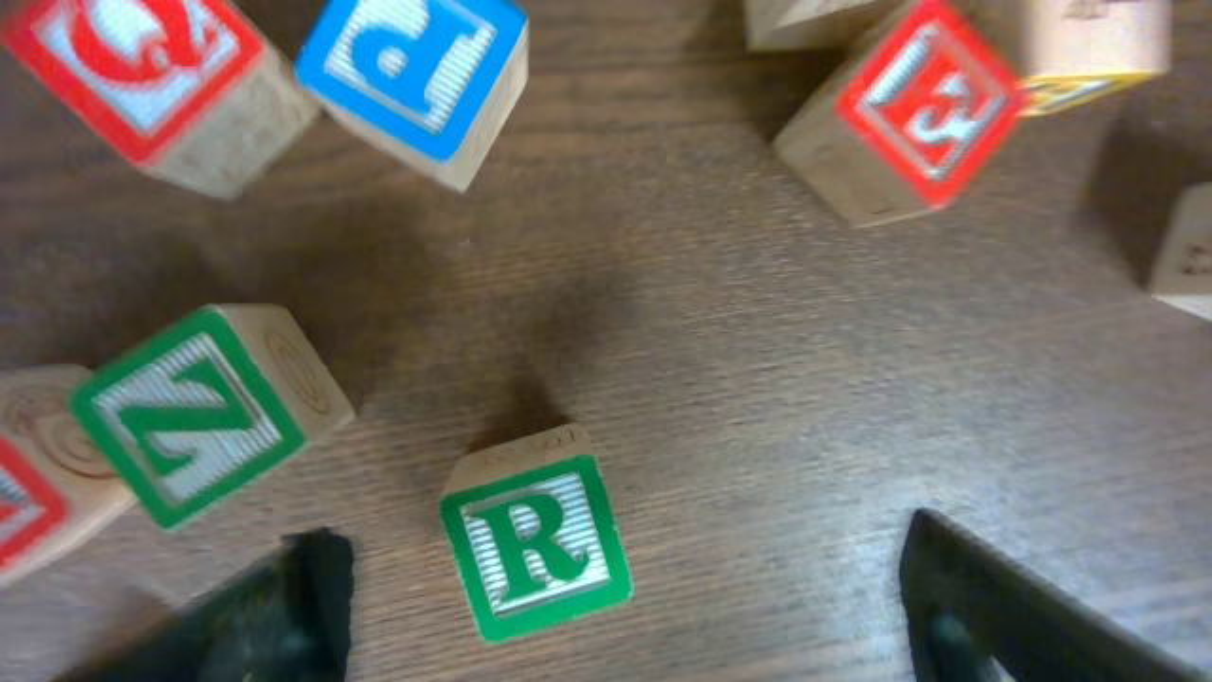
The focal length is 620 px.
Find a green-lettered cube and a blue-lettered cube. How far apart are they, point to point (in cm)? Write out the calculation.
Green-lettered cube: pixel (213, 404), depth: about 10.7 cm
Blue-lettered cube: pixel (409, 63), depth: about 10.7 cm
Offset across the image: about 6.9 cm
Depth offset = 10.7 - 10.7 = 0.0 cm
Distance = sqrt(offset across the image^2 + depth offset^2) = sqrt(6.9^2 + 0.0^2) = 6.9 cm
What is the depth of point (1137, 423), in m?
0.162
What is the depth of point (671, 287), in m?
0.146
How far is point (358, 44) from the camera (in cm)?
10.6
